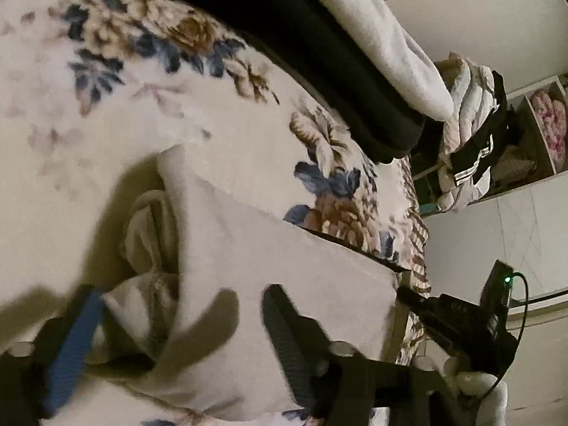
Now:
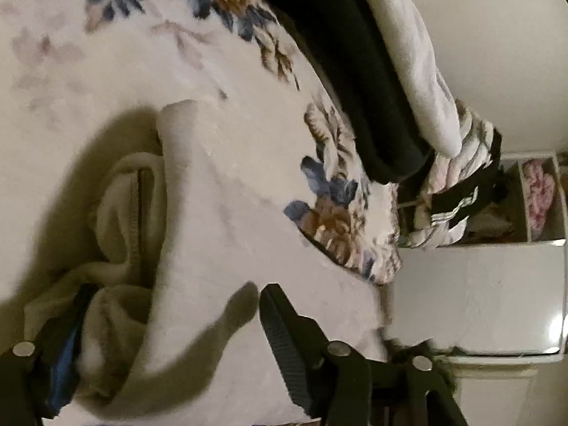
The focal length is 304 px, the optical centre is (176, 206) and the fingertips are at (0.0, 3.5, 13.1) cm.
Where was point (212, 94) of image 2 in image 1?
[196, 136]
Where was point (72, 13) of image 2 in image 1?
[66, 102]
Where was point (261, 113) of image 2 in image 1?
[244, 138]
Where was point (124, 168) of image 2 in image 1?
[139, 205]
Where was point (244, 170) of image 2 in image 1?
[238, 192]
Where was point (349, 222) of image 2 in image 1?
[356, 210]
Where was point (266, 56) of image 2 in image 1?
[240, 84]
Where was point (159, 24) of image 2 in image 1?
[138, 90]
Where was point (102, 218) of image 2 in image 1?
[129, 244]
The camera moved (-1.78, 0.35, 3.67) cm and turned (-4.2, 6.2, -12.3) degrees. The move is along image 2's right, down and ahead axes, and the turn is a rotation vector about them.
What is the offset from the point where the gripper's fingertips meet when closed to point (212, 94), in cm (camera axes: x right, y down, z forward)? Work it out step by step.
Match in image 1: (196, 136)
Lens distortion: small
Corrected for the turn = (196, 136) rotated by (4.2, -6.2, 12.3) degrees = (180, 115)
Shift in x = 180 - 212 = -32 px
Pixels from centre = 180 - 176 = 4 px
Depth = (focal length × move right - pixels from centre × move ahead) / shift = (304 × (-1.78) - 4 × 3.67) / (-32) = (-541.12 - 14.68) / (-32) = -555.8 / (-32) = 17.4 cm
Right of the camera ≈ 2.2 cm
Down from the camera ≈ -6.8 cm
Offset = (right, down, depth) - fingertips = (2.2, -6.8, 17.4) - (0.0, 3.5, 13.1) = (2.2, -10.3, 4.3) cm
Between the fingers? no
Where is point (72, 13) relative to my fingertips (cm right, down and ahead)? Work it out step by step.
Match in image 1: (66, 102)
Lens distortion: too large to triangulate
Depth ≈ 11.7 cm
Right of the camera ≈ -4.9 cm
Down from the camera ≈ -9.2 cm
Offset = (right, down, depth) - fingertips = (-4.9, -9.2, 11.7) - (0.0, 3.5, 13.1) = (-4.9, -12.7, -1.4) cm
Between the fingers? no
